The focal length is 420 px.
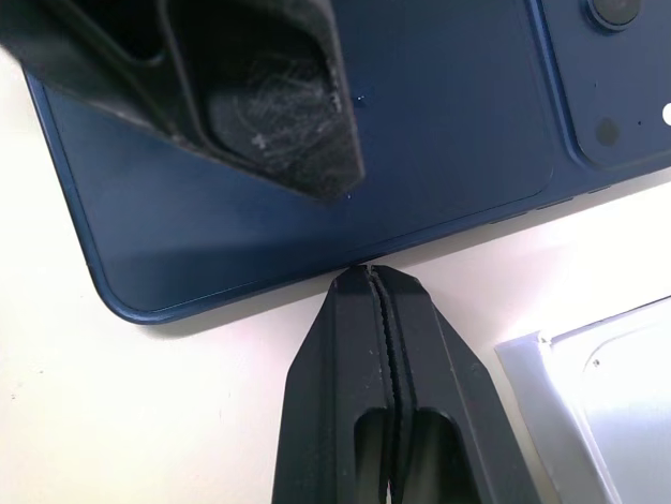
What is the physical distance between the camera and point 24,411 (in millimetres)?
92

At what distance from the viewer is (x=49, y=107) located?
0.282 feet

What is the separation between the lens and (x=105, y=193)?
87 mm

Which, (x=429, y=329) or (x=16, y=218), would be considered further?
(x=16, y=218)

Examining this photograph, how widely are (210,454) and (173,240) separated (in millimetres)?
48

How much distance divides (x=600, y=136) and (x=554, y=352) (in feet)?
0.179

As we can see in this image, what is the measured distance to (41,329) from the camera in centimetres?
9.3

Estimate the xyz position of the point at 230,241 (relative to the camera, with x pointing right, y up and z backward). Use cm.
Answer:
(-2.2, 0.2, -8.9)

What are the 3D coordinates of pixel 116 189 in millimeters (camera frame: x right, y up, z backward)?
(-46, 13, -87)

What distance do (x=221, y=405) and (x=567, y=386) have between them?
75mm

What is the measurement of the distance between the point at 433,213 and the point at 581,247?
42 mm

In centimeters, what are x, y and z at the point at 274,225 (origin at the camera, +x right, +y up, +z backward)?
(-1.3, 0.6, -9.0)

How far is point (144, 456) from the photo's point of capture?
0.302 feet

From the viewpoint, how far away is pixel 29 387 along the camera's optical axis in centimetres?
9.2

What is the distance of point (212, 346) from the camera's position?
95mm

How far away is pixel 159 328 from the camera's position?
0.312 feet

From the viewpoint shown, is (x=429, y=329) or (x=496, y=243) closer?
(x=429, y=329)

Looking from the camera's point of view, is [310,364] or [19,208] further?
[19,208]

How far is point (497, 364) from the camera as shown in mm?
101

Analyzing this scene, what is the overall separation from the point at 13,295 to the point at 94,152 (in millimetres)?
39

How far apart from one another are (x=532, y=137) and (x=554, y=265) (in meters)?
0.032
